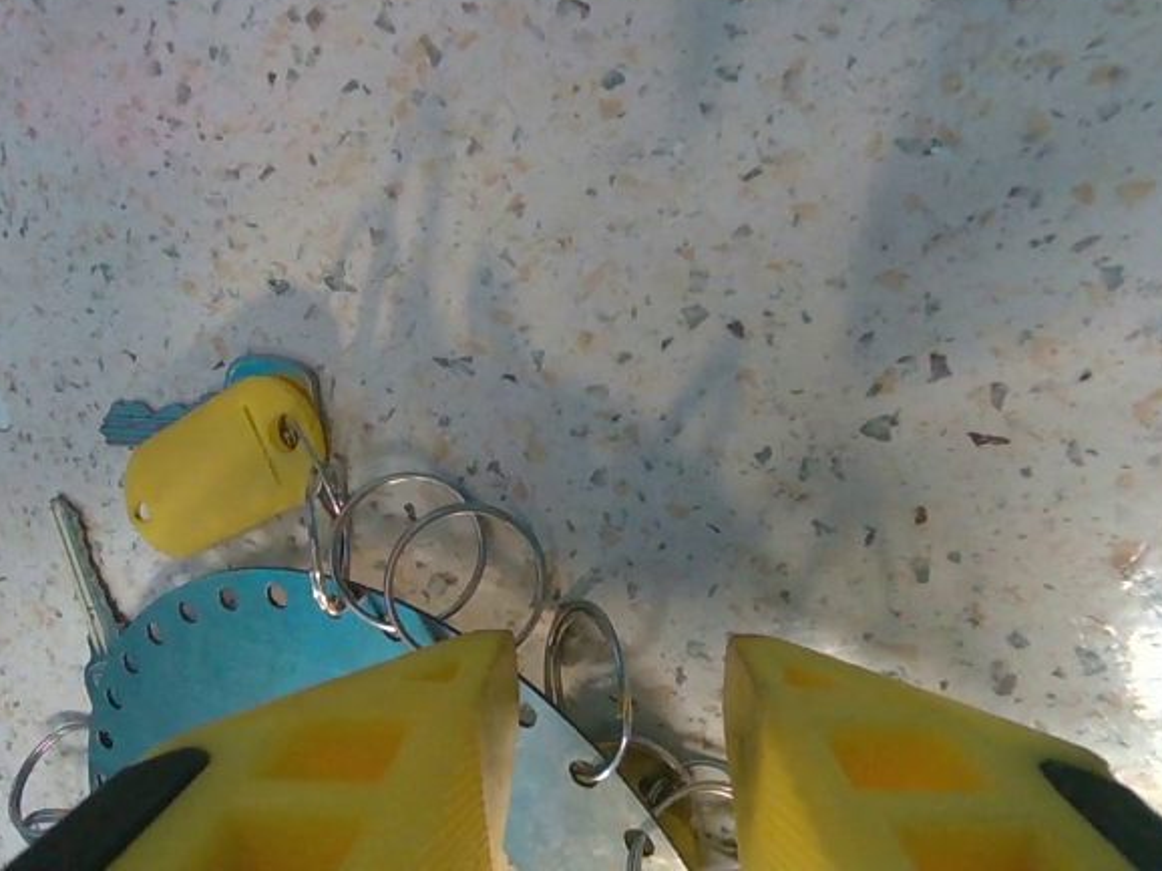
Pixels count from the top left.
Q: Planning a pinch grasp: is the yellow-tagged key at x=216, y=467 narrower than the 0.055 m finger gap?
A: Yes.
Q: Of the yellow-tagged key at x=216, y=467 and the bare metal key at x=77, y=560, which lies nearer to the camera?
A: The yellow-tagged key.
